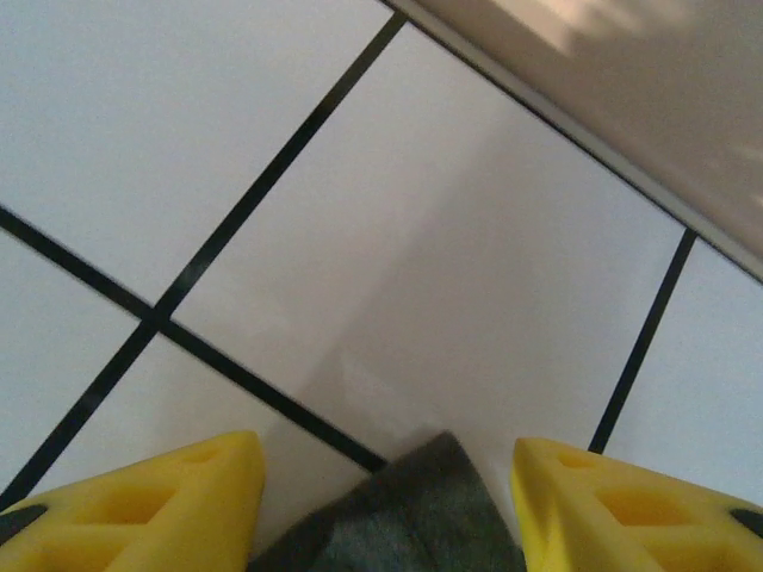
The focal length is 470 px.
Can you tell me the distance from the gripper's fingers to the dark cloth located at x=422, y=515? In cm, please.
1.5 centimeters
